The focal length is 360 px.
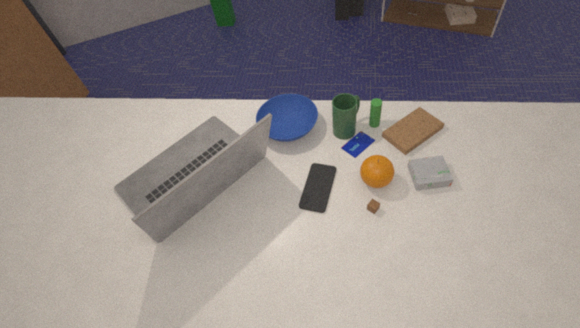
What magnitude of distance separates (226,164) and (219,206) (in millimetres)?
159

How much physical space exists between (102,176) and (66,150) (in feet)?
0.622

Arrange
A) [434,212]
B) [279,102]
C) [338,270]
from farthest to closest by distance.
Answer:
[279,102]
[434,212]
[338,270]

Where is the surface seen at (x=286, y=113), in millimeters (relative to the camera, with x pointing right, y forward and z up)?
(-11, 1085, 153)

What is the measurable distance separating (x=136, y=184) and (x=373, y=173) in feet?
2.086

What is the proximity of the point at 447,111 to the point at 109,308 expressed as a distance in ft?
3.305

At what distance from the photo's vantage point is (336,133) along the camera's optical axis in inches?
39.53

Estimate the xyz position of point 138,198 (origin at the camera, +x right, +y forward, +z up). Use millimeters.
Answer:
(-405, 953, -92)

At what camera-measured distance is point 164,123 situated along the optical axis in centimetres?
113.4

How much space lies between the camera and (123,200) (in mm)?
957

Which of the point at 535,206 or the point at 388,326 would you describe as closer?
the point at 388,326

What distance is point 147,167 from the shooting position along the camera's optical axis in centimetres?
101.6

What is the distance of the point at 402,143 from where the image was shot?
950 millimetres

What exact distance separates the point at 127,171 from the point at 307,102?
0.559 m

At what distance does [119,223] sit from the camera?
927mm

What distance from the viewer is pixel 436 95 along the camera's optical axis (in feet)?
7.297

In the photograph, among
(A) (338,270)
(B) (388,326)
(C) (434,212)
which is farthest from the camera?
(C) (434,212)

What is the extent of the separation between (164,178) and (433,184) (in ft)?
2.312

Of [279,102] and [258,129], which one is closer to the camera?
[258,129]

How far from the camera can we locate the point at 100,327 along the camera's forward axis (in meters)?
0.773

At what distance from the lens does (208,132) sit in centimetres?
106.9

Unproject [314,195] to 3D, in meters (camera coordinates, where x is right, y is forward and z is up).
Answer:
(0.061, 0.901, -0.079)
